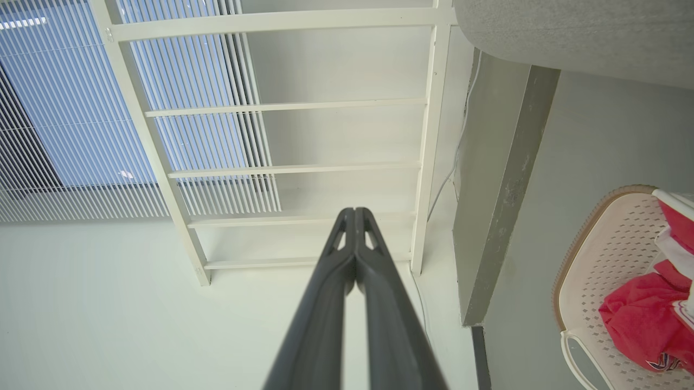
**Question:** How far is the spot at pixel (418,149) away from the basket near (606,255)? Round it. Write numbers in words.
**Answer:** Seventy-four centimetres

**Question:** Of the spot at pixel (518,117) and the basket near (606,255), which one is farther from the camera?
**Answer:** The spot at pixel (518,117)

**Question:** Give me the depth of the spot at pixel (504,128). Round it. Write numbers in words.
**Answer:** Sixty-nine centimetres

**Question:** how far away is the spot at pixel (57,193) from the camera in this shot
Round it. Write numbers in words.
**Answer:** One hundred fourteen centimetres

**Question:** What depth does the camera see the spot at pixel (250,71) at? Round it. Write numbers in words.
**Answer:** Seventy-six centimetres

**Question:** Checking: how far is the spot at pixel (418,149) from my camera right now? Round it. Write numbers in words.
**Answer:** One hundred seven centimetres

